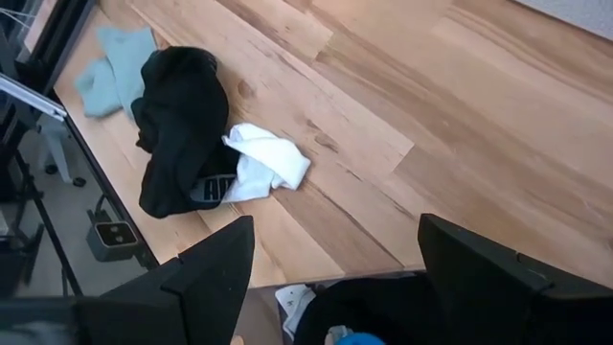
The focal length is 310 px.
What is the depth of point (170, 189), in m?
0.336
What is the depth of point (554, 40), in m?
0.241
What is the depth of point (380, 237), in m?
0.284
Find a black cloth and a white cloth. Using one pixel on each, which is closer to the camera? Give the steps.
Black cloth: at (179, 109), depth ≈ 36.3 cm
White cloth: at (273, 164), depth ≈ 32.0 cm
Compare the depths: 32.0 < 36.3
Closer to the camera: white cloth
